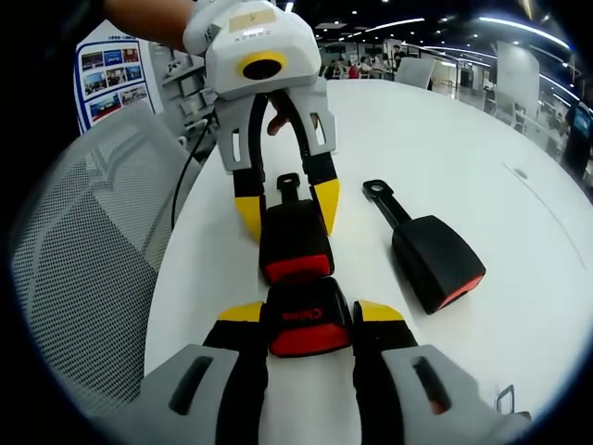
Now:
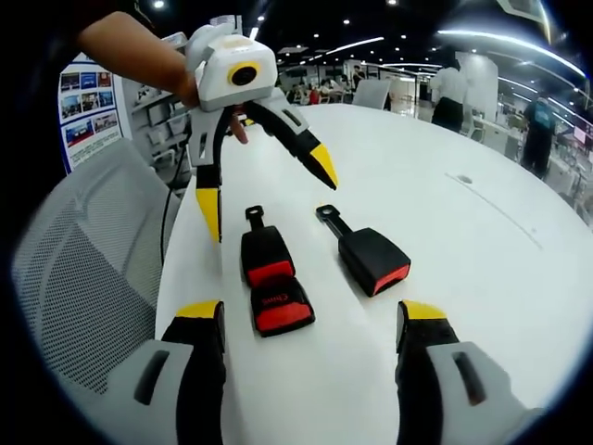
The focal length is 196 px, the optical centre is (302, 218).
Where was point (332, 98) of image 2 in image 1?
[372, 76]
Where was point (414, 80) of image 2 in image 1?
[455, 65]
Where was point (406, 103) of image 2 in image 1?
[447, 88]
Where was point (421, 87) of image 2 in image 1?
[462, 73]
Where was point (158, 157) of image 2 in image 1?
[191, 126]
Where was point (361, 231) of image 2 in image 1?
[423, 219]
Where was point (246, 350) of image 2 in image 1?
hidden
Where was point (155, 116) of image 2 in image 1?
[187, 87]
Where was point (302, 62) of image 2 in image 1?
[341, 39]
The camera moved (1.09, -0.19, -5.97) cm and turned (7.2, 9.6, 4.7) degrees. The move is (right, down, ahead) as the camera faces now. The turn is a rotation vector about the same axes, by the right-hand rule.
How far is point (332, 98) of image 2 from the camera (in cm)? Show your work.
Match in image 1: (372, 76)
Lens distortion: too large to triangulate
Estimated depth: about 478.1 cm
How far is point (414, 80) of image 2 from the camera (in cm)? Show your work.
Match in image 1: (455, 65)
Lens distortion: too large to triangulate
Estimated depth: about 400.1 cm
